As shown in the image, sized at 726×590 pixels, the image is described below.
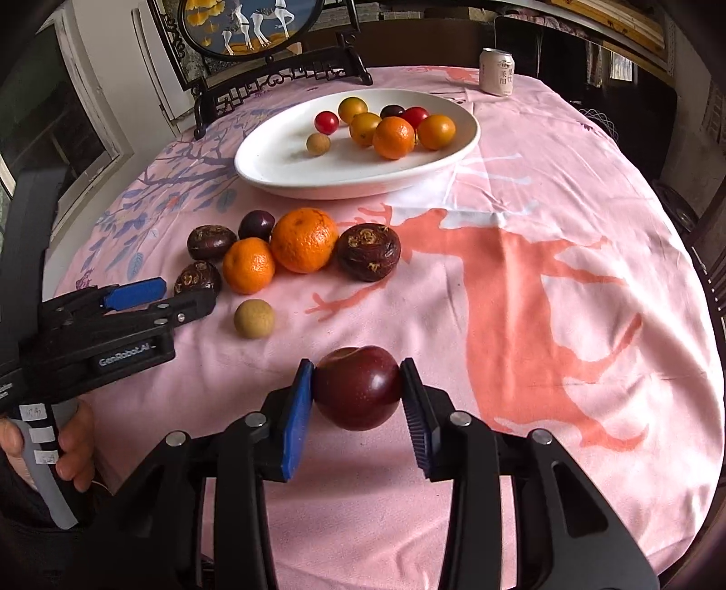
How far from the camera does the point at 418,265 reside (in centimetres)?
17.3

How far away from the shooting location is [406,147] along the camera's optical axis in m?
0.216

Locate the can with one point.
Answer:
[497,71]

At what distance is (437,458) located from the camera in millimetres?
66

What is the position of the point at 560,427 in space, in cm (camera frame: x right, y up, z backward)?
(10.0, -6.5, -10.1)

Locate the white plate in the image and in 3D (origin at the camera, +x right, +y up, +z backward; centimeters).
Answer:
[282,174], at (-7.7, 12.1, -25.3)

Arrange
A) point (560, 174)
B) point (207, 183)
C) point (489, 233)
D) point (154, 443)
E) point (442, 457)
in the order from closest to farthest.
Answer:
point (442, 457), point (154, 443), point (489, 233), point (560, 174), point (207, 183)

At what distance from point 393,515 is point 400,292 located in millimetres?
121

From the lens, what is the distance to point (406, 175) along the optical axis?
0.177 m

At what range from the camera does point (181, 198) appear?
0.289 metres

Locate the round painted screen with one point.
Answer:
(247, 25)

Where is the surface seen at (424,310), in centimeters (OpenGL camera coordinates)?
(3.7, -0.8, -15.6)

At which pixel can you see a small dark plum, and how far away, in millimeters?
(257, 224), 188 millimeters

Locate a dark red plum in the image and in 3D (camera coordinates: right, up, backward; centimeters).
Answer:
(358,392), at (0.0, -3.6, -10.0)

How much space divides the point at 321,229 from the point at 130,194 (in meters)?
0.476

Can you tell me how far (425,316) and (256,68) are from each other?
612mm

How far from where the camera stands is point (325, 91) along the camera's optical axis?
0.429m

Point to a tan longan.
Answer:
[254,318]

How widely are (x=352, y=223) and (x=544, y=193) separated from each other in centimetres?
17.1

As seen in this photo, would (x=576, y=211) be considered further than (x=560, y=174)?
No

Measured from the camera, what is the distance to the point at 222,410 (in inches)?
5.43

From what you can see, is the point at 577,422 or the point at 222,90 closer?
the point at 577,422

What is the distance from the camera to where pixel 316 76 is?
46.6 cm
